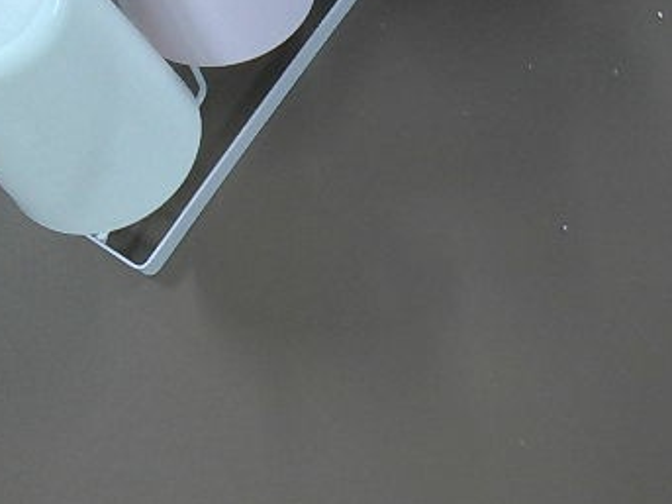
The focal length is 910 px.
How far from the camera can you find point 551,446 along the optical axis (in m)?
0.384

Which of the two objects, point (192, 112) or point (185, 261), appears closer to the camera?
point (192, 112)

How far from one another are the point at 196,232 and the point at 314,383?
0.294ft

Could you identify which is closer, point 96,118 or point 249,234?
point 96,118

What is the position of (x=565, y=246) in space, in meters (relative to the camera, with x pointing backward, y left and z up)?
(-0.404, -0.103, 0.003)

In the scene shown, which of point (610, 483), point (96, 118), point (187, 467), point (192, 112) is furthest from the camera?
point (187, 467)

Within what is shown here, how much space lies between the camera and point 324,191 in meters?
0.426

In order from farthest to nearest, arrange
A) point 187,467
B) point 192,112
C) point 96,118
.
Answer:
1. point 187,467
2. point 192,112
3. point 96,118

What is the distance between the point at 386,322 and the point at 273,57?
0.137 metres

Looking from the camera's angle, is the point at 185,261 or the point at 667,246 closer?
the point at 667,246

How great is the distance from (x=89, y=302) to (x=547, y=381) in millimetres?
211

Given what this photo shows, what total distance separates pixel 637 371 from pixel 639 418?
0.021 m

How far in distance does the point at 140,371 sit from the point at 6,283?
3.02 inches

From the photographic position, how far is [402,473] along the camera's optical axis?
390 millimetres

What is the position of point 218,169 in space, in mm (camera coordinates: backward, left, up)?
(-427, 53, 37)

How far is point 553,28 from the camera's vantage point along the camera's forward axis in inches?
16.91

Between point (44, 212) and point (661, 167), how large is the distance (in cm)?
26.2

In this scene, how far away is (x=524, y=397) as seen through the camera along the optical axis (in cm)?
39.1

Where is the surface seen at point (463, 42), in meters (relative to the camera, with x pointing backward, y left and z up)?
(-0.434, -0.060, 0.098)

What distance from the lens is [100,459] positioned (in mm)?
410

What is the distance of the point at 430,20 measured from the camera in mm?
439

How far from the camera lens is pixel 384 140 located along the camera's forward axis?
1.403 feet

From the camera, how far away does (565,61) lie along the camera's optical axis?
1.394ft
